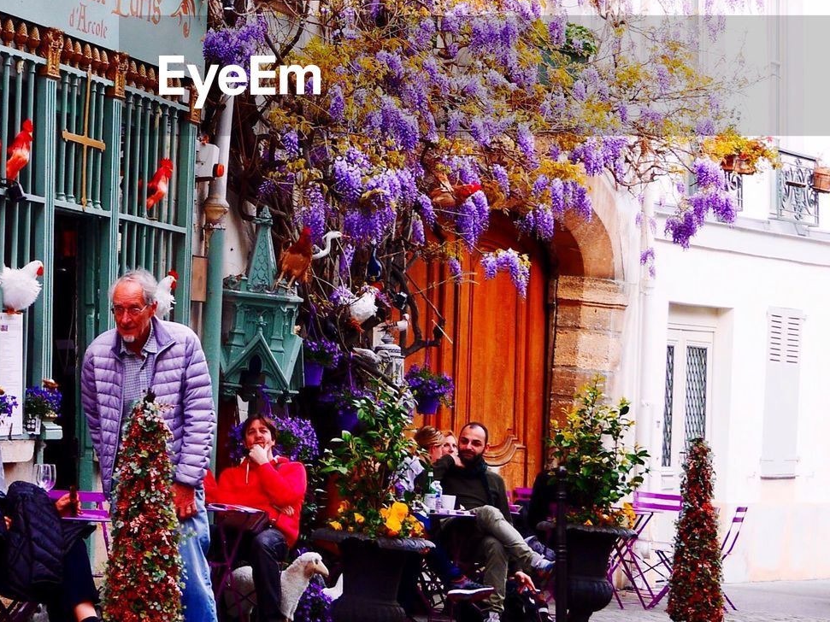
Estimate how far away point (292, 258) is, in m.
13.27
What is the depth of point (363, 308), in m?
13.79
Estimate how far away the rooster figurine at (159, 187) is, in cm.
1245.3
